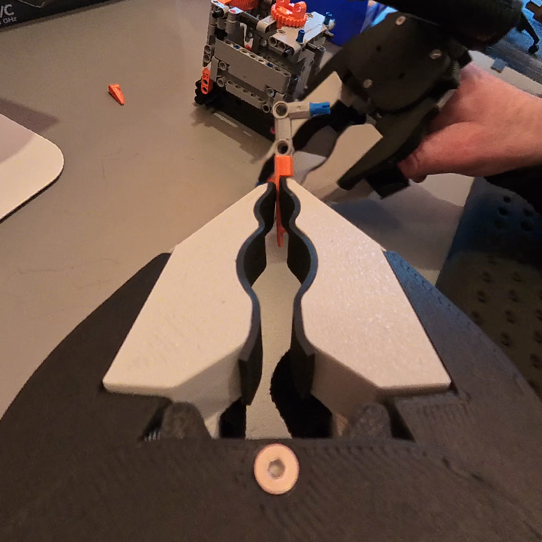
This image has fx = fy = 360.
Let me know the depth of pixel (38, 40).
32.2 centimeters.
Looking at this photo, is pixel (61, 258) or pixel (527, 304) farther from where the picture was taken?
Pixel (527, 304).
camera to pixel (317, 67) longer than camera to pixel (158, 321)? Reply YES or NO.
YES.
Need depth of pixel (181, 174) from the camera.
28.5 centimeters.
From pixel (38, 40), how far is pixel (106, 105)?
11.1 centimeters.
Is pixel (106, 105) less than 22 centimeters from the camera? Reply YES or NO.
NO.
